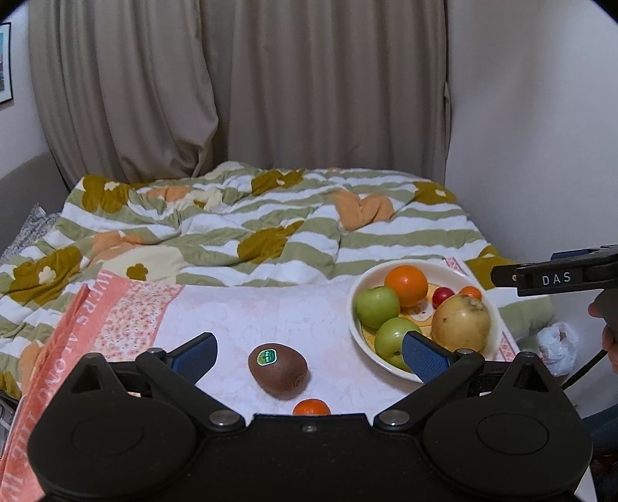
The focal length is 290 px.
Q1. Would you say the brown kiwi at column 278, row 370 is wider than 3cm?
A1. yes

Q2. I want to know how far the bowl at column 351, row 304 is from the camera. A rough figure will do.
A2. 34cm

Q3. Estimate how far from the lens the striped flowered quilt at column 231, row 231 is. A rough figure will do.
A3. 84cm

